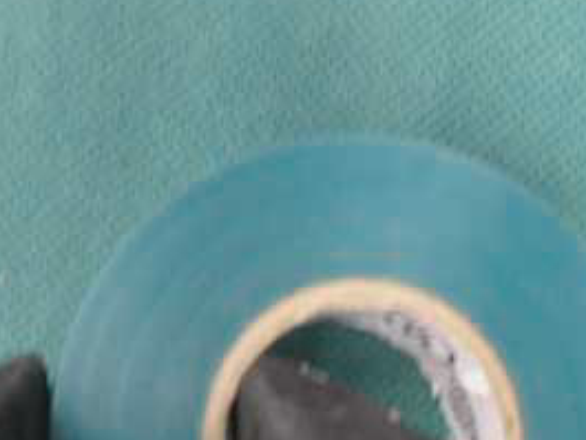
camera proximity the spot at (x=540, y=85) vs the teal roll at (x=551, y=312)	the teal roll at (x=551, y=312)
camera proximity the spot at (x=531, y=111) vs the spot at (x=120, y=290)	the spot at (x=120, y=290)
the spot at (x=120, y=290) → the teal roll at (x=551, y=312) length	0.048 m
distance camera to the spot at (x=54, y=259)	0.172 m
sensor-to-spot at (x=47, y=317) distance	0.171 m
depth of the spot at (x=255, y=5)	0.183 m
